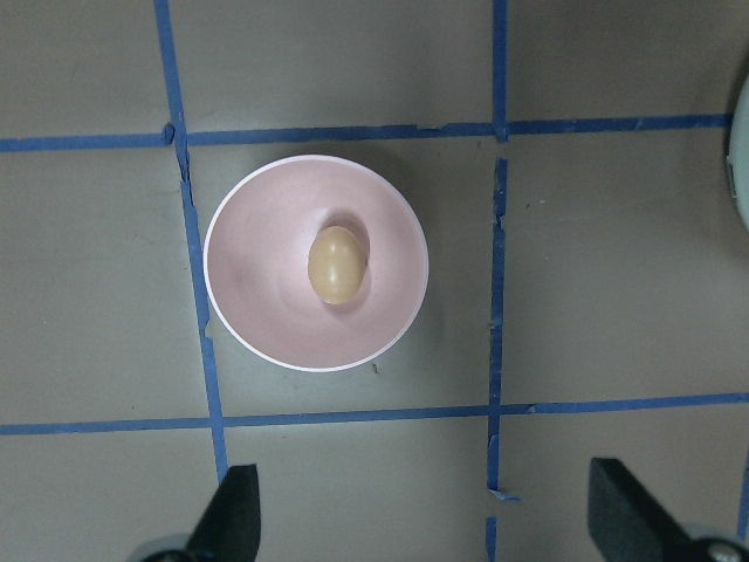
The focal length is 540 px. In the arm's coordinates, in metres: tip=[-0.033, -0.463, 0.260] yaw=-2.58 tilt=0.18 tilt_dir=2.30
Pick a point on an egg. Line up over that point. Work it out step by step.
Egg: pixel (336, 266)
Spot straight below the gripper: (383, 258)
Error right in the picture ≈ -0.034 m
Error up in the picture ≈ 0.002 m
Picture right, in the arm's axes = (cos(yaw), sin(yaw)) = (cos(-2.58), sin(-2.58)) = (-0.846, -0.533)
Picture up, in the arm's axes = (-sin(yaw), cos(yaw)) = (0.533, -0.846)
Move = error right × picture right + error up × picture up = -0.034 × (-0.846, -0.533) + 0.002 × (0.533, -0.846) = (0.030, 0.016) m
Target = tip + move = (-0.033, -0.463) + (0.030, 0.016) = (-0.003, -0.447) m
Length of the move = √(0.030² + 0.016²) = 0.034 m
Lined up before moving (within 0.02 m)? 0.034 ≥ 0.02, so no
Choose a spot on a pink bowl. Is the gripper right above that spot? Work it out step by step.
Pink bowl: pixel (263, 228)
Spot straight below the gripper: (383, 258)
Error right in the picture ≈ -0.091 m
Error up in the picture ≈ 0.025 m
Picture right, in the arm's axes = (cos(yaw), sin(yaw)) = (cos(-2.58), sin(-2.58)) = (-0.846, -0.533)
Picture up, in the arm's axes = (-sin(yaw), cos(yaw)) = (0.533, -0.846)
Move = error right × picture right + error up × picture up = -0.091 × (-0.846, -0.533) + 0.025 × (0.533, -0.846) = (0.090, 0.027) m
Target = tip + move = (-0.033, -0.463) + (0.090, 0.027) = (0.057, -0.436) m
Length of the move = √(0.090² + 0.027²) = 0.094 m
Lined up (within 0.02 m)? 0.094 ≥ 0.02, so no
